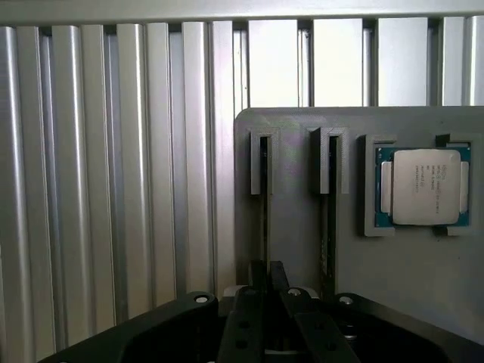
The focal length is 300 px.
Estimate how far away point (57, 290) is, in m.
0.19
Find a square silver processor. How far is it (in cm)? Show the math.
Pixel: (426, 198)
Endpoints: (426, 149), (426, 224)
Size in pixels = 224 − 149 = 75 px
Real size ≈ 4.2 cm
Distance = focal length × real size / size in pixels = 300 × 4.2 / 75 = 16.8 cm
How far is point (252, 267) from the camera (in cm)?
14.1
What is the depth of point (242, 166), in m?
0.18
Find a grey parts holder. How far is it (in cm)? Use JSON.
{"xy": [426, 274], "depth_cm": 18.0}
